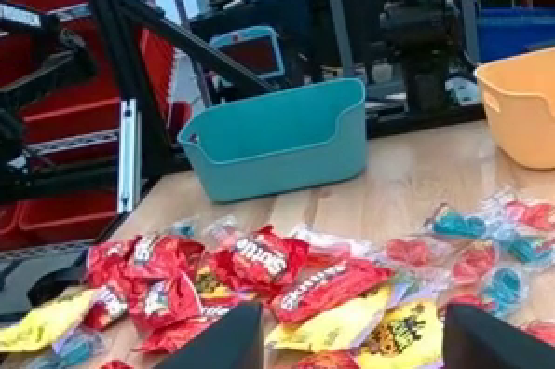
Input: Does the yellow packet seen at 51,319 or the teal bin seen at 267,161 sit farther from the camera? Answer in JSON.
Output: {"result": "teal bin"}
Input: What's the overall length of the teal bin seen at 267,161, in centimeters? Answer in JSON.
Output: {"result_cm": 18.4}
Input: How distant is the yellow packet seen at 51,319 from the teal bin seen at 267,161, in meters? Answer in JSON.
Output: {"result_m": 0.263}
